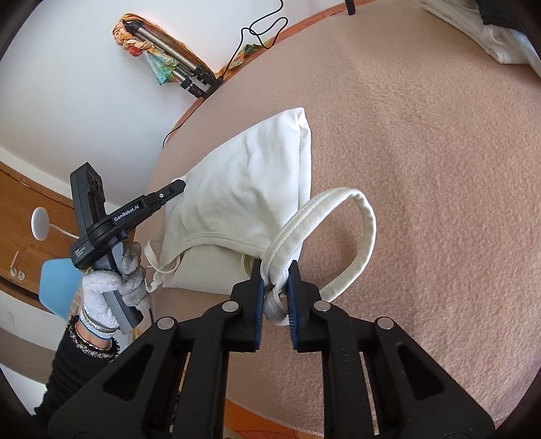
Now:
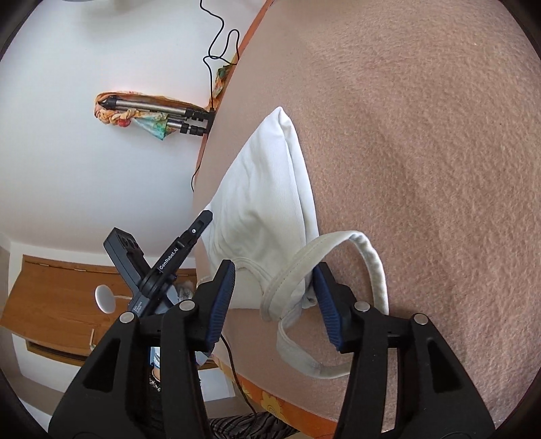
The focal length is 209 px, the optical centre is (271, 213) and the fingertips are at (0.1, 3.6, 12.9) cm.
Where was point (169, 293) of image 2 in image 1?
[114, 249]
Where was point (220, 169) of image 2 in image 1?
[208, 138]
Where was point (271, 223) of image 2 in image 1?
[276, 207]
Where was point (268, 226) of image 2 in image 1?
[271, 209]
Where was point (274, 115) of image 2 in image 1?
[295, 113]
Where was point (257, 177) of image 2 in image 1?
[263, 160]
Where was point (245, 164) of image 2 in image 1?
[247, 144]
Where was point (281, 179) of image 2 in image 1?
[294, 172]
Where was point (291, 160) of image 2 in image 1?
[299, 159]
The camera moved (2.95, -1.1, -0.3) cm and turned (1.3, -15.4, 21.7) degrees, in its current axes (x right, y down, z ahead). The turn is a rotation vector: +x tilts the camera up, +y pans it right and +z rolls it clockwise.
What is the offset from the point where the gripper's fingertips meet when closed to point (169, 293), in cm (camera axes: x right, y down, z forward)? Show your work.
In image 1: (114, 249)
Lens distortion: too large to triangulate
Depth ≈ 22.2 cm
Right of the camera ≈ -12.7 cm
Down from the camera ≈ 10.0 cm
From the fingertips = (right, down, depth) - fingertips = (-12.7, 10.0, 22.2) - (0.1, 3.6, 12.9) = (-12.8, 6.4, 9.3) cm
Between the fingers? no
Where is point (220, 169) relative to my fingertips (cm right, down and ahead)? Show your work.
In image 1: (208, 138)
Lens distortion: too large to triangulate
Depth ≈ 31.6 cm
Right of the camera ≈ -8.0 cm
Down from the camera ≈ -6.8 cm
From the fingertips = (right, down, depth) - fingertips = (-8.0, -6.8, 31.6) - (0.1, 3.6, 12.9) = (-8.1, -10.4, 18.7) cm
Between the fingers? no
